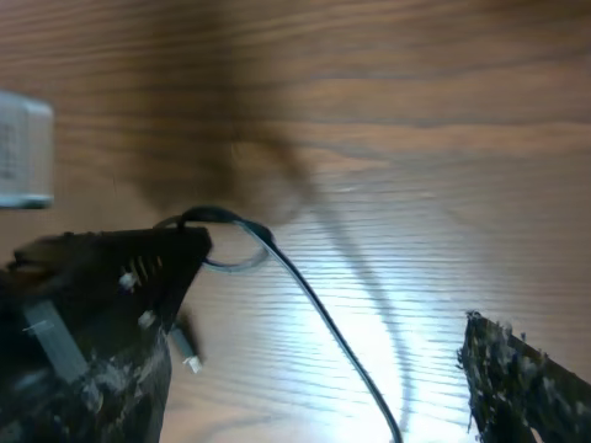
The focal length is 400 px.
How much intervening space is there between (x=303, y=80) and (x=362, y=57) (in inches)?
1.43

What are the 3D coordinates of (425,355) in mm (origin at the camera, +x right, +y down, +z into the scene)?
(82, 84, 249)

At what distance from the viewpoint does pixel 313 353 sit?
0.900 ft

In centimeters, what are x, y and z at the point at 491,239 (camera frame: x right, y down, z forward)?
(11.0, 1.0, 22.1)

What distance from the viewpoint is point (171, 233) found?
211 millimetres

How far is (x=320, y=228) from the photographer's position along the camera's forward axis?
0.827 feet

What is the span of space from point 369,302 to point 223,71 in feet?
0.561

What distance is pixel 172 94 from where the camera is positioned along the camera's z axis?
263 mm

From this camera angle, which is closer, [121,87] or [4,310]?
[4,310]

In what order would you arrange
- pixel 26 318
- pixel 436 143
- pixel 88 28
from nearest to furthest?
1. pixel 26 318
2. pixel 436 143
3. pixel 88 28

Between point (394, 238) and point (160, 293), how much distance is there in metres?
0.134

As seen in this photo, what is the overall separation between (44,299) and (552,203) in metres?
0.233

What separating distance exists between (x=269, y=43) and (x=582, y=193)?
0.627 feet

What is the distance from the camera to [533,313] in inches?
8.74

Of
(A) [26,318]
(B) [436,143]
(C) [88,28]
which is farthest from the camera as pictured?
(C) [88,28]

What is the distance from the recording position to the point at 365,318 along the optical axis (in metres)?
0.256

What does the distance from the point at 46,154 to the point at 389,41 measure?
175 mm

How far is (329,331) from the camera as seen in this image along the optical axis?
0.267m

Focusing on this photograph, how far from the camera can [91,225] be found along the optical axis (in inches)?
12.27

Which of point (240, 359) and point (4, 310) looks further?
point (240, 359)

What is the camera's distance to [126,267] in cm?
17.5

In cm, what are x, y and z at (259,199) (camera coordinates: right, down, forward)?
(-2.3, -1.4, 26.1)

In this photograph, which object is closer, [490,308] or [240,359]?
[490,308]
